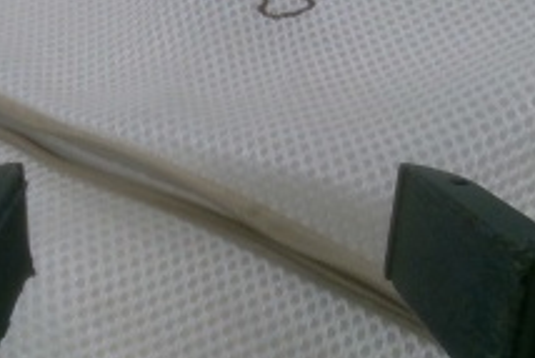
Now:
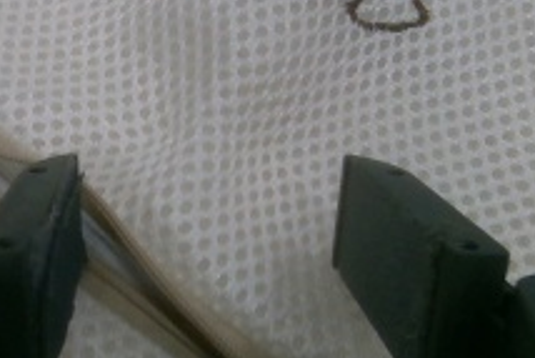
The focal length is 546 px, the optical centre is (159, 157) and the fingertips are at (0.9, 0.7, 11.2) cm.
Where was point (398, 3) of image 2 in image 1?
out of view
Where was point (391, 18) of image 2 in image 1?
[290, 9]
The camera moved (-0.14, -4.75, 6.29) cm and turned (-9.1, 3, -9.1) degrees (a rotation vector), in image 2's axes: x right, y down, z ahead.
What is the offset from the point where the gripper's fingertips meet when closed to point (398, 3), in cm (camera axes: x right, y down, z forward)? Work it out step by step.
Same point in image 1: out of view, so can't triangulate
Estimated depth ≈ 13.0 cm
Right of the camera = (x - centre x) * depth / focal length = (398 - 159) * 13.0 / 546 = 5.7 cm
Down from the camera = (y - centre y) * depth / focal length = (3 - 157) * 13.0 / 546 = -3.7 cm
Offset = (right, down, depth) - fingertips = (5.7, -3.7, 13.0) - (0.9, 0.7, 11.2) = (4.8, -4.4, 1.8) cm
Would closing now pinch that exact spot? no
